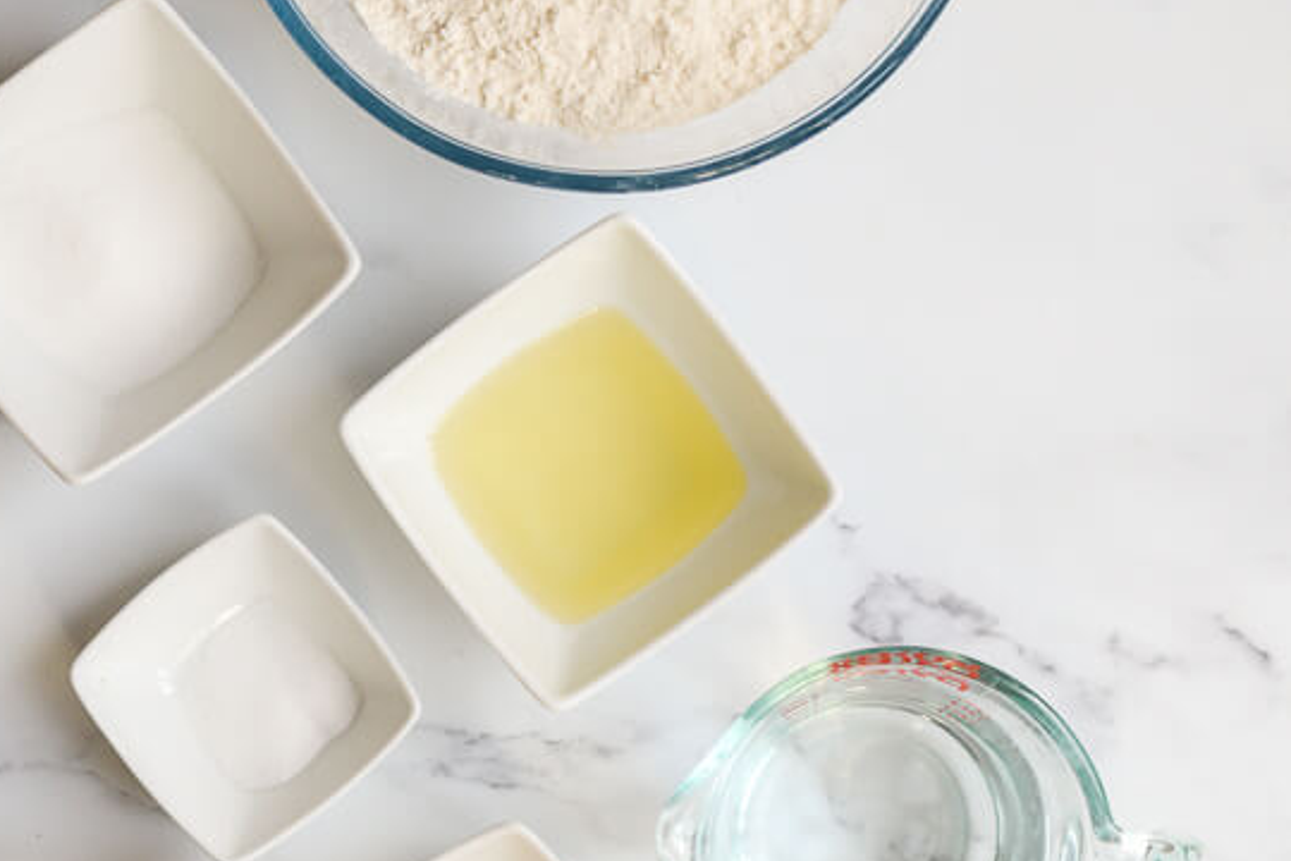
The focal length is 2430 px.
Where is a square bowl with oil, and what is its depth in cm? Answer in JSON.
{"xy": [586, 460], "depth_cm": 78.2}
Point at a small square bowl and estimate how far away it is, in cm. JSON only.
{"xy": [510, 331], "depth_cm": 77.1}
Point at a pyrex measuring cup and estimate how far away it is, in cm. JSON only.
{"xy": [904, 855], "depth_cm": 79.5}
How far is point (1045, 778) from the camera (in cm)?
77.0
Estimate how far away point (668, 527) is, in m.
0.781
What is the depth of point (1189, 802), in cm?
80.7
